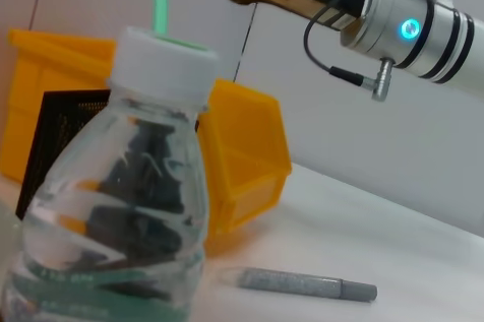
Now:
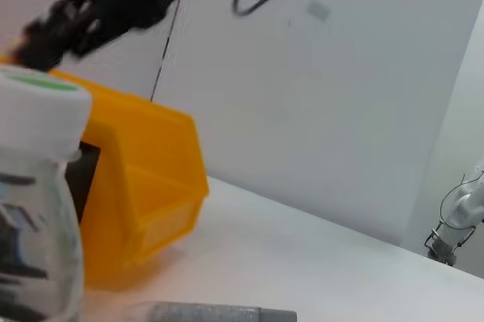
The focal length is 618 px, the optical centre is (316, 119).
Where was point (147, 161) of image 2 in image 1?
[235, 139]
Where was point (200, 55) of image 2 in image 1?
[280, 42]
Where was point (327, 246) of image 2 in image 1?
[403, 229]
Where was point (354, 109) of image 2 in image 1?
[431, 95]
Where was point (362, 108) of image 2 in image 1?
[439, 94]
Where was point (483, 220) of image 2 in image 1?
out of view
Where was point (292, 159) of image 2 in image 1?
[368, 145]
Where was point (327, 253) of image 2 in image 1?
[404, 235]
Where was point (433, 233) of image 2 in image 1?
out of view
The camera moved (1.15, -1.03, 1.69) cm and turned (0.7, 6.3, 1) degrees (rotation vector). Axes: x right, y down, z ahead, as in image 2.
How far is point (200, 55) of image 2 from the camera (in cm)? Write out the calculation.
In image 1: (280, 42)
Lens distortion: small
With the camera's turn undone = (280, 42) rotated by (-0.7, -6.3, -1) degrees = (210, 50)
Disparity in x = 210 − 200 = 10 px
Pixels from centre = 210 − 316 = -106 px
Depth = (focal length × move right − pixels from centre × move ahead) / disparity = (618 × 1.15 − (-106) × 1.69) / 10 = (710.7 − (-179.14)) / 10 = 889.84 / 10 = 89.0 cm
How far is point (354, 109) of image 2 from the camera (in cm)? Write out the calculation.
In image 1: (431, 95)
Lens distortion: small
With the camera's turn undone = (431, 95) rotated by (-0.7, -6.3, -1) degrees = (361, 101)
Disparity in y = 101 − 109 = -8 px, too small to triangulate
Estimated depth ≈ 84.0 cm
